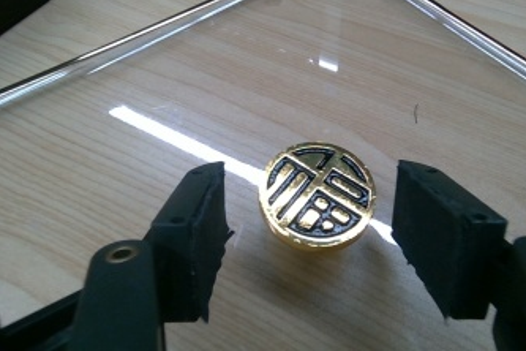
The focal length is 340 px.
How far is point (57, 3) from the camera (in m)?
0.190
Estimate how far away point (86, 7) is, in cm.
18.9
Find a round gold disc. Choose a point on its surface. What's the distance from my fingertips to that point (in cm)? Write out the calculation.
Where the fingertips would meet: pixel (307, 181), depth: about 11.2 cm
Round gold disc: pixel (316, 187), depth: about 9.7 cm
Forward = object depth - fingertip depth = 9.7 - 11.2 = -1.5 cm
Right of the fingertips: about 0.1 cm
Down from the fingertips: about 0.1 cm
Straight-line distance = sqrt(forward^2 + right^2 + down^2) = sqrt((-1.5)^2 + 0.1^2 + 0.1^2) = 1.5 cm
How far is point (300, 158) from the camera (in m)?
0.101
